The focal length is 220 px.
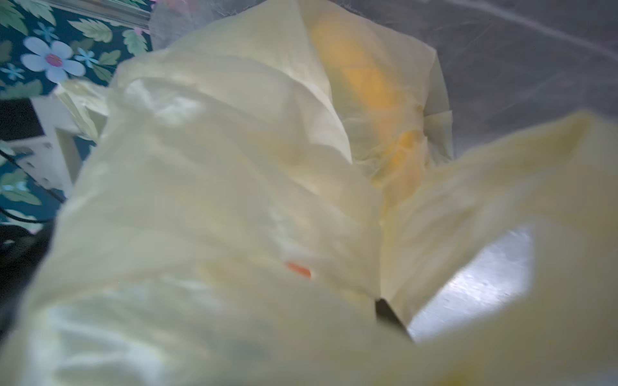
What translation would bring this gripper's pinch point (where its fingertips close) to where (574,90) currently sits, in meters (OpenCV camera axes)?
(0.145, -0.102, 0.029)

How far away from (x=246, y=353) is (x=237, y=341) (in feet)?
0.034

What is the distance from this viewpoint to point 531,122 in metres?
0.136

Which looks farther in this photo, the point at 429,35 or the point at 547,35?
the point at 429,35

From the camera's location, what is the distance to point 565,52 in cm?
12.3

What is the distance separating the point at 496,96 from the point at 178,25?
0.574m

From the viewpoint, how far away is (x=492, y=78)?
0.145 m

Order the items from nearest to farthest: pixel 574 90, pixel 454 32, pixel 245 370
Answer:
pixel 245 370
pixel 574 90
pixel 454 32

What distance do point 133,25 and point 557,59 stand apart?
0.861 m

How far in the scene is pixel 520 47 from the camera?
13.4 cm

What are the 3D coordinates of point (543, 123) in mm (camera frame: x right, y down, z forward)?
(136, -37, 133)

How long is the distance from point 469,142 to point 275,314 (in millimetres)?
167

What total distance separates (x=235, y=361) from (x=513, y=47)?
0.684 feet

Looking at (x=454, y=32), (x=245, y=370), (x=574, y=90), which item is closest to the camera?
(x=245, y=370)

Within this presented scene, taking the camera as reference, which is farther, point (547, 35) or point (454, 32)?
point (454, 32)

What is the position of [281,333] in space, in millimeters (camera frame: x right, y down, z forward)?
(-12, 41, 64)

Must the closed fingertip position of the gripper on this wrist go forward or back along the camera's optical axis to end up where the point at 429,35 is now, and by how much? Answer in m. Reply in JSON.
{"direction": "forward", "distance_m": 0.069}

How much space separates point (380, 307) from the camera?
0.088 m

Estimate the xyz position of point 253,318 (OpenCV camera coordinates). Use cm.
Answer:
(-2.0, 3.6, 6.3)

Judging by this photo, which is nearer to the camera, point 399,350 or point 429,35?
point 399,350

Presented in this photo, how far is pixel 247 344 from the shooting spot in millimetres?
67

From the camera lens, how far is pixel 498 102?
145 millimetres

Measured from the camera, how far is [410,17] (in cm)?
16.9

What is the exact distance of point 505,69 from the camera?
14.0cm

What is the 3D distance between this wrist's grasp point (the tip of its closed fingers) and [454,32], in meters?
0.190

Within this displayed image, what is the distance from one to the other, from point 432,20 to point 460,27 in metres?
0.021

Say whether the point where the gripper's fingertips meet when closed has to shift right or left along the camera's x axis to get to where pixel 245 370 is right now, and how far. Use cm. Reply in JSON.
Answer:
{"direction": "left", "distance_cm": 2.1}
